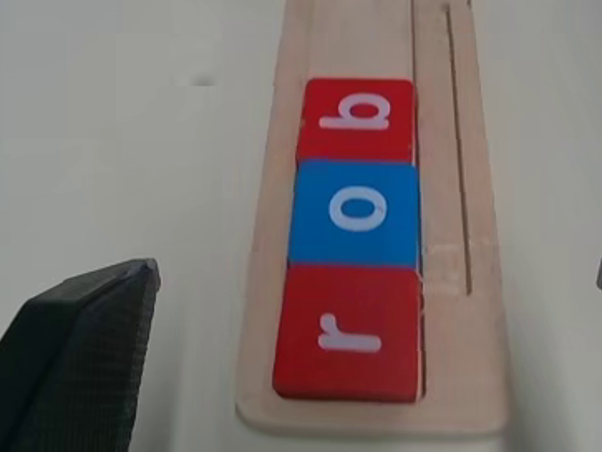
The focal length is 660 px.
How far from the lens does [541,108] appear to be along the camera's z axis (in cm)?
17.8

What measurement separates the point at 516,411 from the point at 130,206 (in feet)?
0.352

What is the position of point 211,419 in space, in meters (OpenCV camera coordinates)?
(-0.019, 0.041, 0.139)

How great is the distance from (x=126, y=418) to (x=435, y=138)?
0.109 meters

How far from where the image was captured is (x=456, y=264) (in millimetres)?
147

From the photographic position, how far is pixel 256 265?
15.4 cm

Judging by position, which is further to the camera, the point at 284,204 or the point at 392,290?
the point at 284,204

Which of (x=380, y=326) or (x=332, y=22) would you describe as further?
(x=332, y=22)

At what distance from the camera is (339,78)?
0.178m

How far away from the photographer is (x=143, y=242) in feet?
0.548

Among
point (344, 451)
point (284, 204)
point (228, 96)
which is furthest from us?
point (228, 96)

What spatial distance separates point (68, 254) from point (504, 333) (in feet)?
0.351

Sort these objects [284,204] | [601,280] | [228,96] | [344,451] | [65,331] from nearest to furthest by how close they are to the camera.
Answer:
[65,331] → [601,280] → [344,451] → [284,204] → [228,96]

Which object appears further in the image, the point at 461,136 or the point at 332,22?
the point at 332,22

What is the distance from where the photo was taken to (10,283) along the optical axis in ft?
0.539

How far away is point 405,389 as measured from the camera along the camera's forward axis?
0.421ft

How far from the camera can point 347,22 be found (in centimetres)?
20.1

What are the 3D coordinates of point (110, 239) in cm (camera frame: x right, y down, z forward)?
(-4.8, 0.3, 16.9)

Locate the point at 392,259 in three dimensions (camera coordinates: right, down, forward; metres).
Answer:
(0.020, 0.007, 0.144)

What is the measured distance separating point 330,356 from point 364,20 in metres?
0.113

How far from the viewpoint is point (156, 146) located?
185 millimetres

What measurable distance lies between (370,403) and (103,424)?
0.064 m
